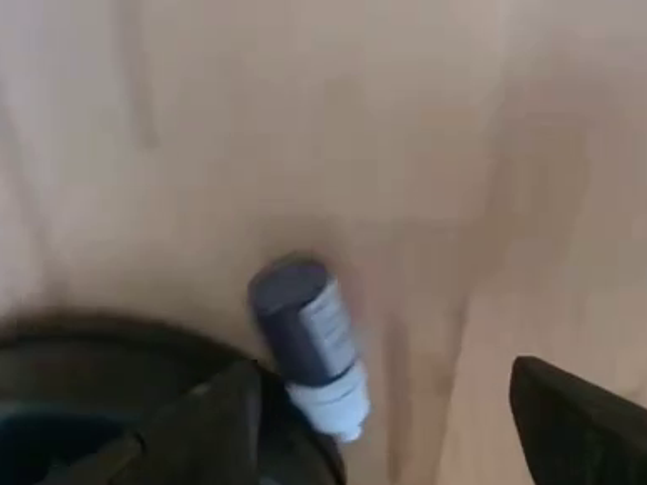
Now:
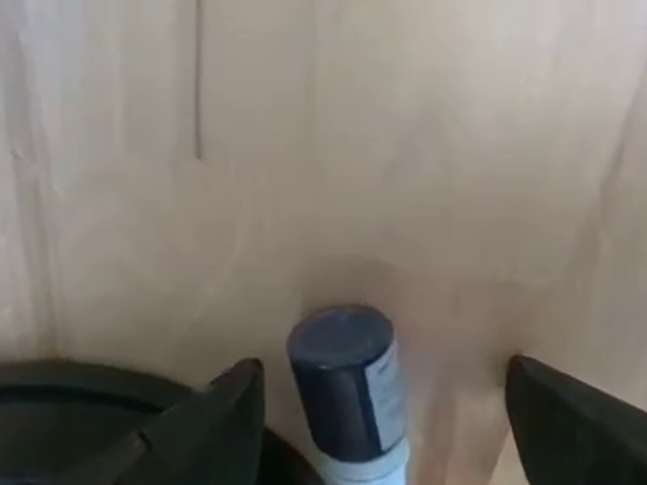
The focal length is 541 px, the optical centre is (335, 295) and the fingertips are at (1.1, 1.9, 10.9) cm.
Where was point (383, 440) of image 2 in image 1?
[333, 368]
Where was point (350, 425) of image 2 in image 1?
[302, 357]
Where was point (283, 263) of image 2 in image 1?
[236, 222]
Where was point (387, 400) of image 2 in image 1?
[330, 332]
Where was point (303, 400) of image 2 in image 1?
[266, 336]
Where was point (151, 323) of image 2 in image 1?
[139, 278]
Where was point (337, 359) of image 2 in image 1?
[280, 304]
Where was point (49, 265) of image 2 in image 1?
[49, 243]
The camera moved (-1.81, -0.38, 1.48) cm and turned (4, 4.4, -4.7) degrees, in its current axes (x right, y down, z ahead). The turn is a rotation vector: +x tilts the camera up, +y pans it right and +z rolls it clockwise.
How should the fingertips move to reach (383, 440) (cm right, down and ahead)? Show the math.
In image 1: (333, 368)
Lens distortion: small
Corrected for the turn = (333, 368) rotated by (-4, -4.4, 4.7) degrees = (283, 405)
Parallax in x = 283 - 383 = -100 px
Pixels from centre = 283 - 335 = -52 px
Depth = (focal length * move right - pixels from centre * move ahead) / parallax = (541 * (-1.81) - (-52) * 1.48) / (-100) = (-979.21 - (-76.96)) / (-100) = -902.25 / (-100) = 9.0 cm
Right of the camera = (x - centre x) * depth / focal length = (383 - 335) * 9.0 / 541 = 0.8 cm
Down from the camera = (y - centre y) * depth / focal length = (440 - 295) * 9.0 / 541 = 2.4 cm
From the fingertips = (right, down, depth) - fingertips = (0.8, 2.4, 9.0) - (1.1, 1.9, 10.9) = (-0.3, 0.5, -1.9) cm
If I closed now, would that point be between the fingertips? yes
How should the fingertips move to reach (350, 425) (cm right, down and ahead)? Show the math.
In image 1: (302, 357)
Lens distortion: small
Corrected for the turn = (302, 357) rotated by (-4, -4.4, 4.7) degrees = (253, 392)
Parallax in x = 253 - 350 = -97 px
Pixels from centre = 253 - 335 = -82 px
Depth = (focal length * move right - pixels from centre * move ahead) / parallax = (541 * (-1.81) - (-82) * 1.48) / (-97) = (-979.21 - (-121.36)) / (-97) = -857.85 / (-97) = 8.8 cm
Right of the camera = (x - centre x) * depth / focal length = (350 - 335) * 8.8 / 541 = 0.2 cm
Down from the camera = (y - centre y) * depth / focal length = (425 - 295) * 8.8 / 541 = 2.1 cm
From the fingertips = (right, down, depth) - fingertips = (0.2, 2.1, 8.8) - (1.1, 1.9, 10.9) = (-0.9, 0.2, -2.1) cm
If I closed now, would that point be between the fingertips? yes
